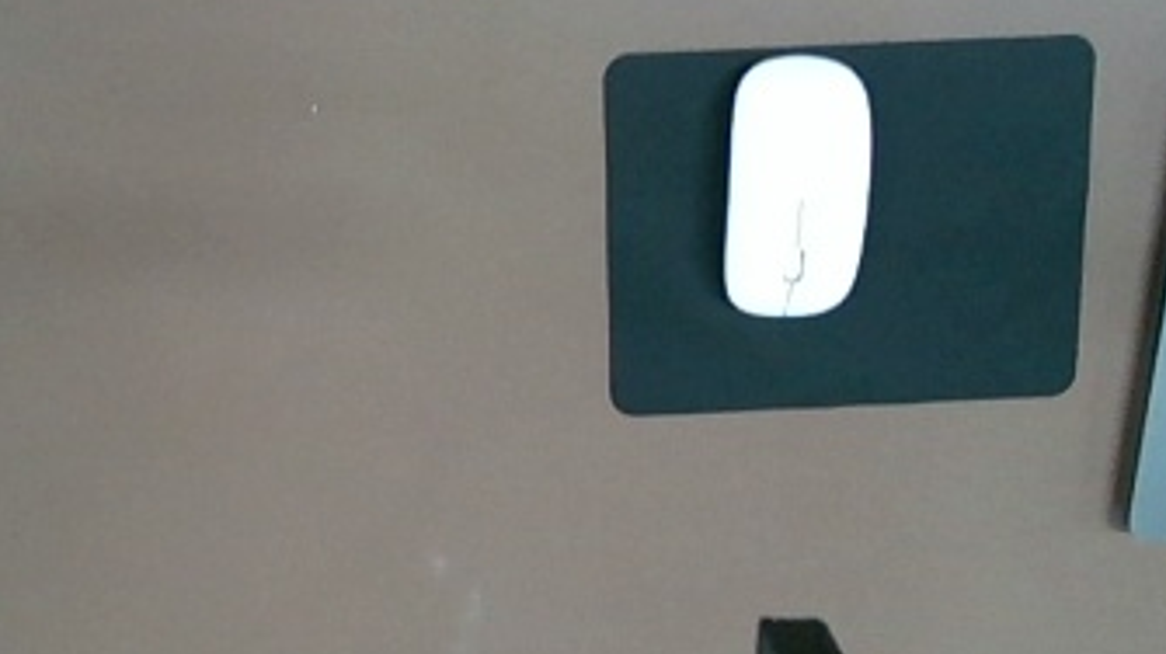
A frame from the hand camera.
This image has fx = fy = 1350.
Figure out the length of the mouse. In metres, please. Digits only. 0.111
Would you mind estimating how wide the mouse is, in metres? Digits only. 0.059
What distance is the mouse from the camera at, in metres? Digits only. 0.569
